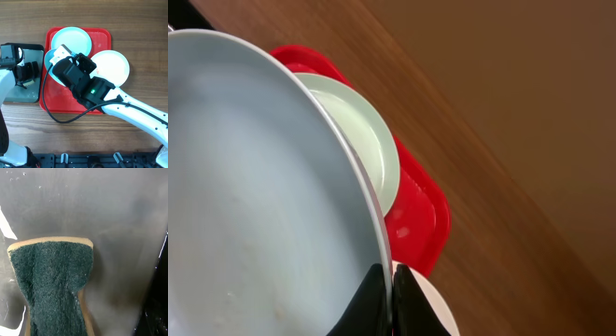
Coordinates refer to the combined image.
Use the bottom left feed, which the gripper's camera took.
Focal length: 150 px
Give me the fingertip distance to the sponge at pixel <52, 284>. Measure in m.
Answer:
0.019
